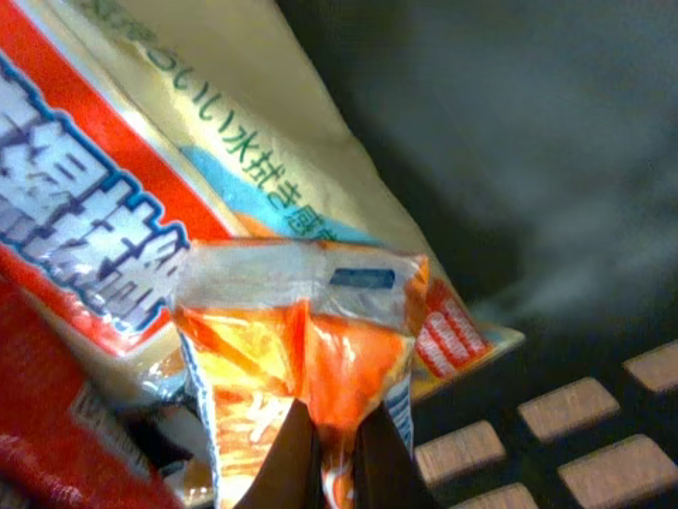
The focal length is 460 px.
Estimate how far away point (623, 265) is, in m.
0.155
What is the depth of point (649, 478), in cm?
11.7
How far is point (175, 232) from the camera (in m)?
0.101
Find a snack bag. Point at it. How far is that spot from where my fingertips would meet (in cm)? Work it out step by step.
Where the fingertips would meet: pixel (338, 418), depth ≈ 9.5 cm
Snack bag: pixel (300, 313), depth ≈ 8.1 cm
Ahead = object depth − fingertip depth = 8.1 − 9.5 = -1.4 cm
Right of the fingertips ≈ -0.7 cm
Down from the fingertips ≈ -2.4 cm
Distance = √(ahead² + right² + down²) = √((-1.4)² + (-0.7)² + (-2.4)²) = 2.9 cm
